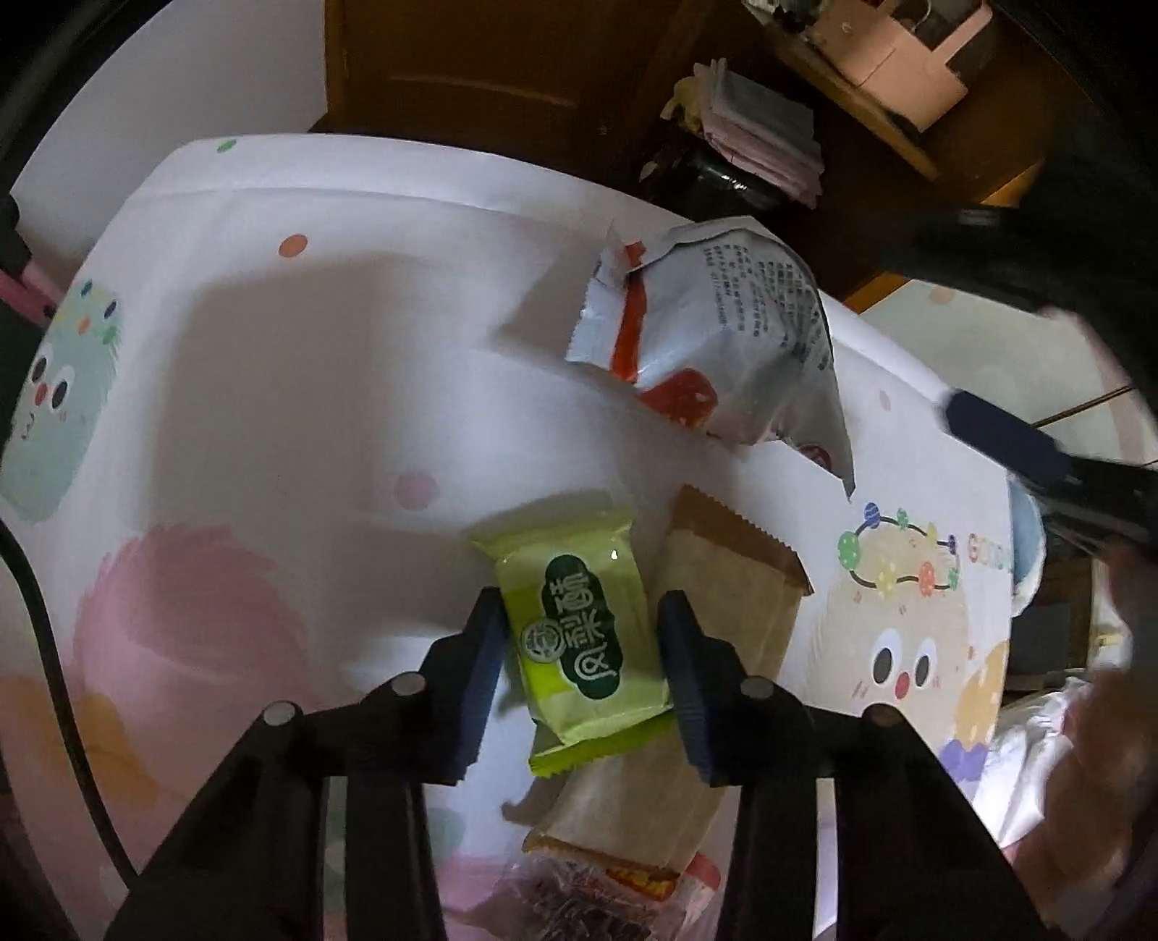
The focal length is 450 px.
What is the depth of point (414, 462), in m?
0.13
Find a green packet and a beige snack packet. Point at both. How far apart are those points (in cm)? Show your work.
Green packet: pixel (585, 641), depth ≈ 10.9 cm
Beige snack packet: pixel (637, 808), depth ≈ 11.0 cm
Gap in the image plane ≈ 6.1 cm
Depth gap = 11.0 - 10.9 = 0.1 cm
Total distance = √(gap in the image plane² + depth gap²) = √(6.1² + 0.1²) = 6.1 cm
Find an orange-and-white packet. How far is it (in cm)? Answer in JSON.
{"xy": [706, 315], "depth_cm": 10.3}
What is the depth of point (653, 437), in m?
0.15
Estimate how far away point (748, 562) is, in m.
0.14
